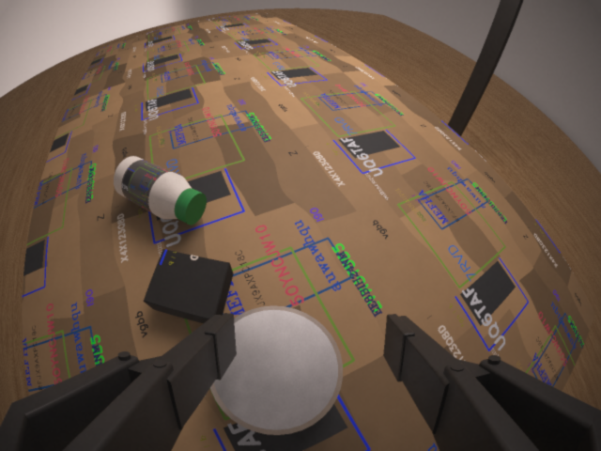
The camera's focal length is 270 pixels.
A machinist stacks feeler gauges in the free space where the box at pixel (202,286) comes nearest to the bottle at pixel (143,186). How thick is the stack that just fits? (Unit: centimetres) 2.9 centimeters.
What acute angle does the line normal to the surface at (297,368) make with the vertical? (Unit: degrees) 0 degrees.
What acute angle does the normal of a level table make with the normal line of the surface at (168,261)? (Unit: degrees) 0 degrees.
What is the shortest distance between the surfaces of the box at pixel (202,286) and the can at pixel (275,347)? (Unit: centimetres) 1.1 centimeters.
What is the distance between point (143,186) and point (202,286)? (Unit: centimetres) 10.8 centimeters.
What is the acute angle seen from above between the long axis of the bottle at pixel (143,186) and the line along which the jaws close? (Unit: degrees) 23 degrees.
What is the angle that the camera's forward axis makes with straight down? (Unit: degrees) 35 degrees.
